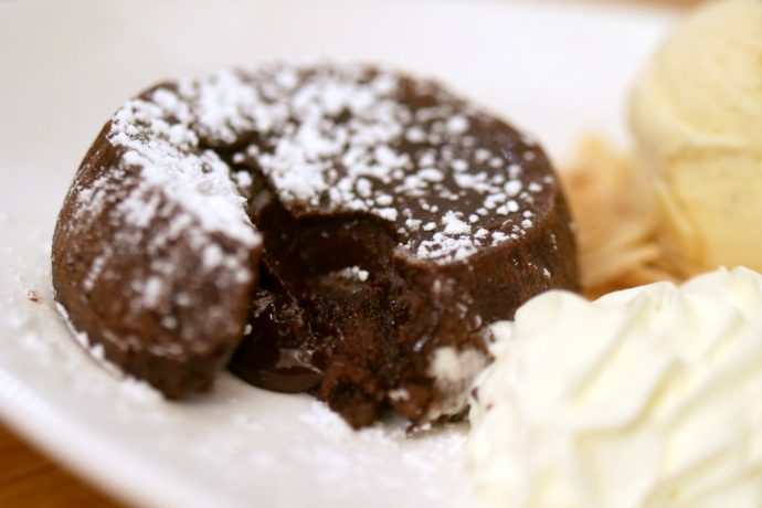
Say the depth of the chocolate cake. Answer in m. Return JSON. Answer: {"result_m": 0.209}
Which is the far one, the spot at pixel [612, 278] or the spot at pixel [580, 402]? Return JSON. Answer: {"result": "spot at pixel [612, 278]"}
What's the spatial distance between the chocolate cake at [309, 236] and the spot at pixel [395, 175], in m? Return JSON. Answer: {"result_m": 0.018}
Length of the straight line joining the spot at pixel [257, 123] and the spot at pixel [612, 278], in m? Return JSON. Answer: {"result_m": 0.076}
